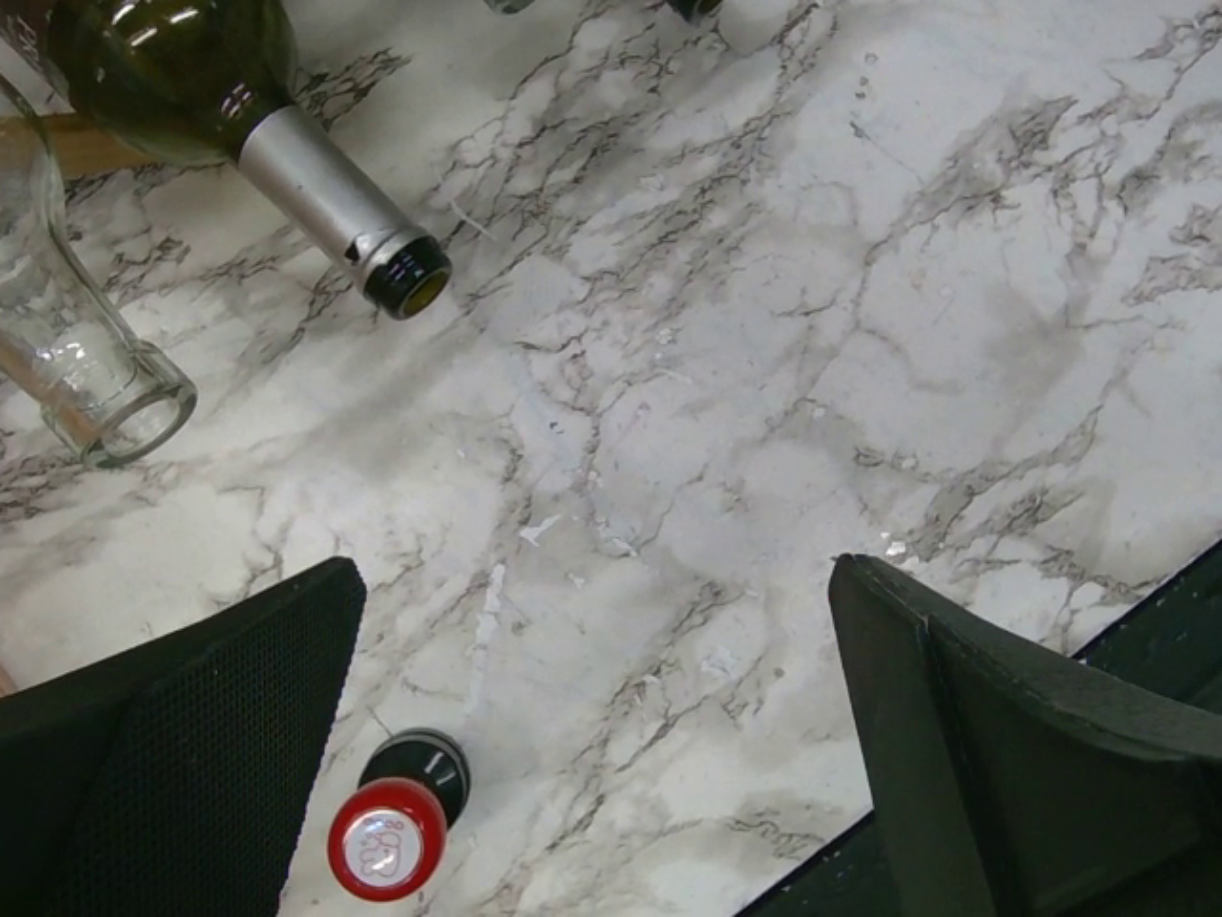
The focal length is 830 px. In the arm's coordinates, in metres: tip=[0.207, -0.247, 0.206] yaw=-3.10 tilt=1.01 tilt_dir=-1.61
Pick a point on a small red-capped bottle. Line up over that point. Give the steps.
Small red-capped bottle: pixel (388, 835)
Going straight down, the gripper lands at: (558, 578)
Offset right in the picture ≈ -0.054 m
Offset up in the picture ≈ -0.078 m
Picture right, in the arm's axes = (cos(yaw), sin(yaw)) = (cos(-3.10), sin(-3.10)) = (-0.999, -0.042)
Picture up, in the arm's axes = (-sin(yaw), cos(yaw)) = (0.042, -0.999)
Move = offset right · picture right + offset up · picture up = -0.054 · (-0.999, -0.042) + (-0.078) · (0.042, -0.999) = (0.051, 0.080) m
New position = tip + move = (0.207, -0.247) + (0.051, 0.080) = (0.258, -0.167) m
Distance to move = √(0.051² + 0.080²) = 0.095 m
Lined up already (within 0.02 m)? 0.095 ≥ 0.02, so no
